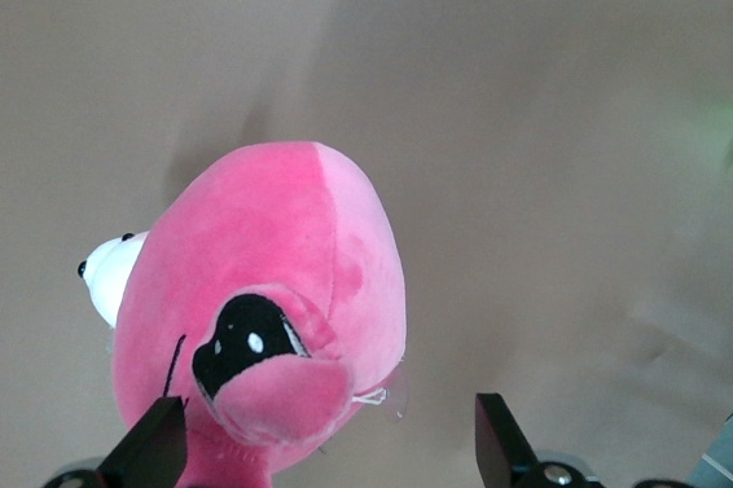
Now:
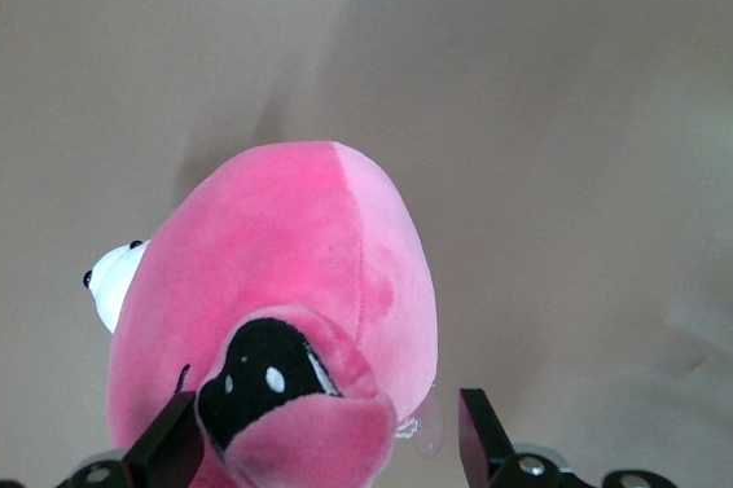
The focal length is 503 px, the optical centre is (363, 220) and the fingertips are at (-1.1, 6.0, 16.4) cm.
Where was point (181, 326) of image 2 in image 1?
[179, 303]
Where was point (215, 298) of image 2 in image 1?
[208, 278]
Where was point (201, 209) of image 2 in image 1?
[196, 201]
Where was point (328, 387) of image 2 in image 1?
[299, 350]
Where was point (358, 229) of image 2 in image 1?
[333, 221]
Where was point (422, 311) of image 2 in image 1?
[390, 293]
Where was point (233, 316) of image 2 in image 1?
[223, 293]
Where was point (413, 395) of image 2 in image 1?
[381, 366]
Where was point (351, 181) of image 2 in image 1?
[329, 179]
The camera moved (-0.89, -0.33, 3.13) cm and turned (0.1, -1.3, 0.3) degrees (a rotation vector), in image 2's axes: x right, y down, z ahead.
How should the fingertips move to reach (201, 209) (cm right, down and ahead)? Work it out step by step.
Match in image 1: (196, 201)
Lens distortion: small
With the camera's turn undone = (196, 201) rotated by (-0.1, 1.3, -0.3) degrees = (208, 203)
Parallax in x = 208 - 201 = 7 px, too small to triangulate
Estimated depth ~ 17.3 cm
Right of the camera = (x - centre x) * depth / focal length = (201 - 363) * 17.3 / 503 = -5.6 cm
Down from the camera = (y - centre y) * depth / focal length = (209 - 220) * 17.3 / 503 = -0.4 cm
Offset = (right, down, depth) - fingertips = (-5.6, -0.4, 17.3) - (-1.1, 6.0, 16.4) = (-4.5, -6.4, 0.9) cm
Between the fingers? no
